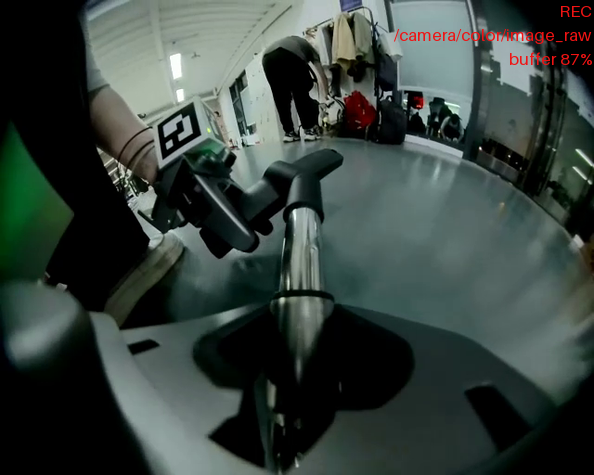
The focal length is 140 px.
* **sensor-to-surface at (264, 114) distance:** 2.08 m
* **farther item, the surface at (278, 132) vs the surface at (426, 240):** the surface at (278, 132)
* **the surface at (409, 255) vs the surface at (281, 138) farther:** the surface at (281, 138)
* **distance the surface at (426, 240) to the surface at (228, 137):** 7.77 m
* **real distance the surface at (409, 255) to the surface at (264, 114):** 3.07 m
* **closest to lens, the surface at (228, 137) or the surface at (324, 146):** the surface at (324, 146)
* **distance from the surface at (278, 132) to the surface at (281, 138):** 0.13 m
